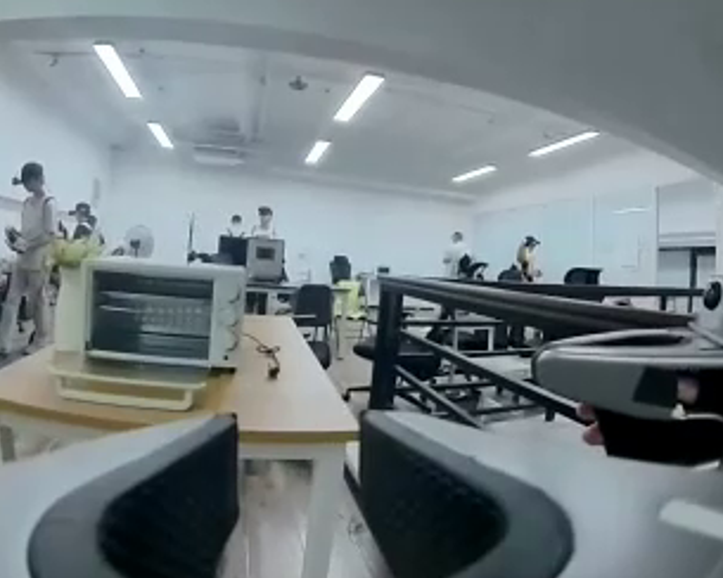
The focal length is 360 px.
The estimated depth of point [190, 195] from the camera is 15.6 ft.
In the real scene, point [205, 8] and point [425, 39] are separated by 3.8 ft, point to point.
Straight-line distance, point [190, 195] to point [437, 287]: 15.3 ft.
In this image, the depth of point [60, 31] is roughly 3.7 ft.
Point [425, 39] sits 5.4 ft from the camera.
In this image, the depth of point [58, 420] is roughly 1.7 ft.
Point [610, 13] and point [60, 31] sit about 12.2 ft from each other.
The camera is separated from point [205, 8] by 4.1 ft.
